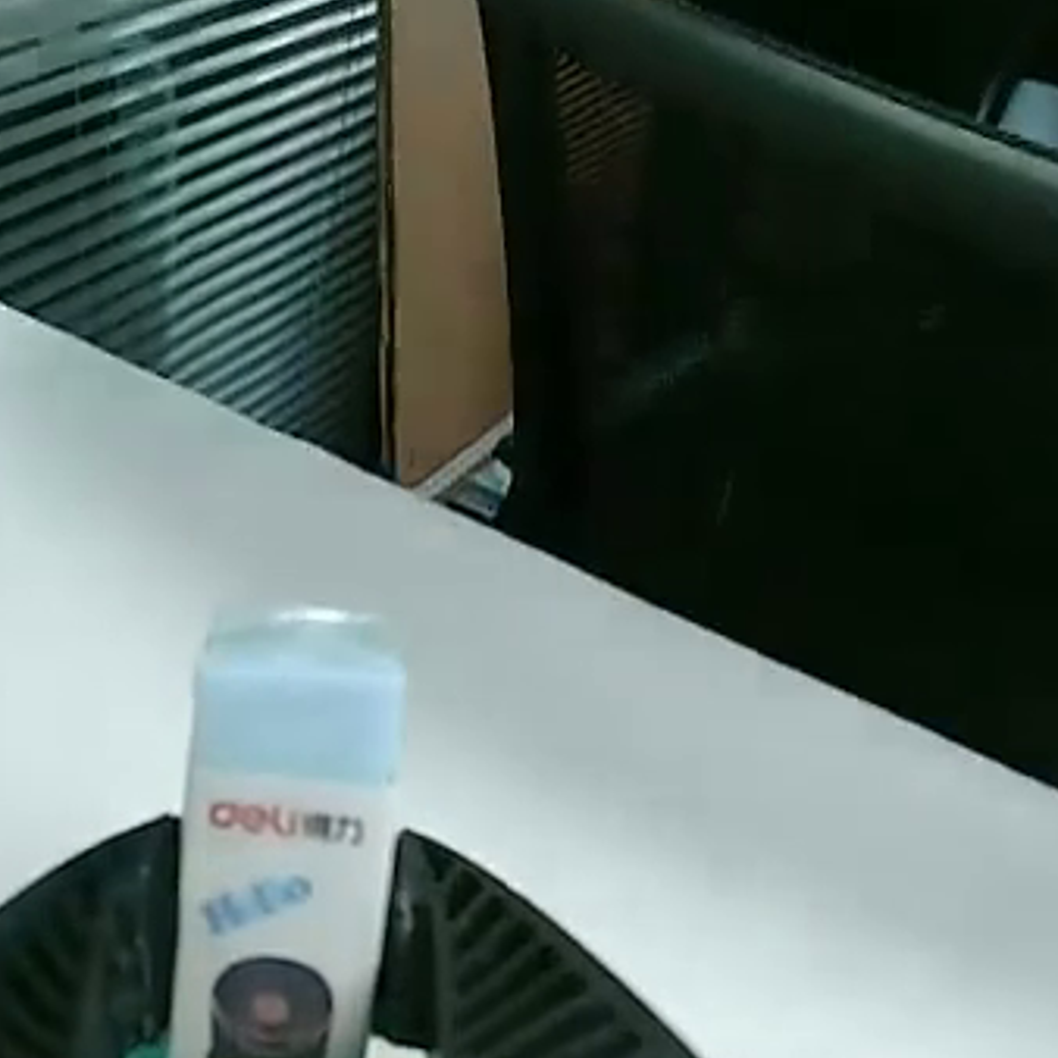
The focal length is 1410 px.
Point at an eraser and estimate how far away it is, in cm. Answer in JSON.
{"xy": [289, 821], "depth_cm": 12.5}
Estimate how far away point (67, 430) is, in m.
0.509
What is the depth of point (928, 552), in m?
0.564
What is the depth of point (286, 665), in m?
0.123
